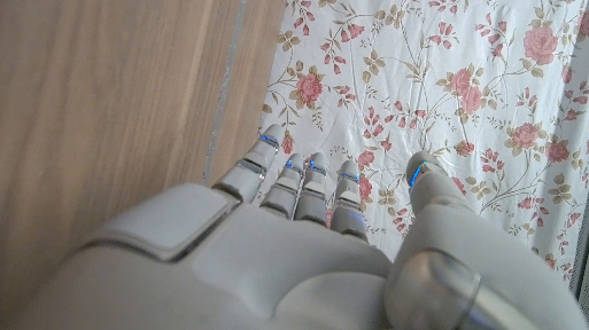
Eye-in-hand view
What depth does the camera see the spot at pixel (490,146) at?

Depth: 54.7 centimetres.

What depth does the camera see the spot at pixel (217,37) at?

Depth: 24.1 centimetres.

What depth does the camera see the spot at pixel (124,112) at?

Depth: 14.2 centimetres.

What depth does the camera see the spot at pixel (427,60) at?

Depth: 53.6 centimetres.

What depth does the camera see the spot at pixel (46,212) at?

Depth: 11.1 centimetres.

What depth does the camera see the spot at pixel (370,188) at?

Depth: 55.6 centimetres.

